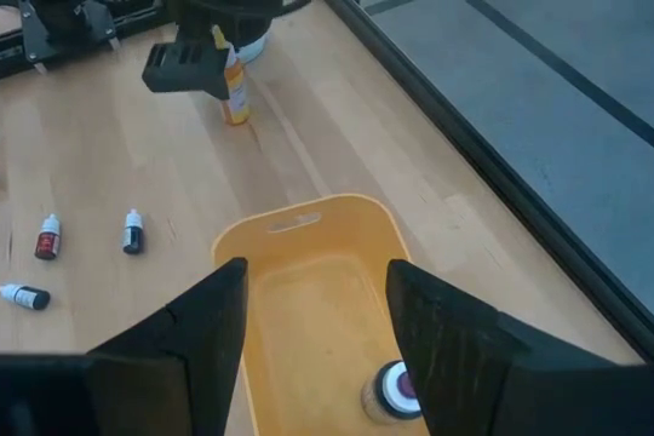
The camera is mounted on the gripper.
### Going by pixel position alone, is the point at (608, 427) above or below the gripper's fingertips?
below

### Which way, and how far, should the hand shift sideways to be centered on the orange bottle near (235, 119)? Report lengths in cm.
left 6.5

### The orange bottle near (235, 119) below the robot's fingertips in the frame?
no

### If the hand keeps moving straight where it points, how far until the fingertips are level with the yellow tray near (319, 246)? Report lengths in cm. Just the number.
23.5

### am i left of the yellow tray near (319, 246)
yes

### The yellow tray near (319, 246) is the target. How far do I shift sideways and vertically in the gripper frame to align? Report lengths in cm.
right 2.4 / down 9.8

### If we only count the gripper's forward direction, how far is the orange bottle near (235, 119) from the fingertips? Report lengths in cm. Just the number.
37.7

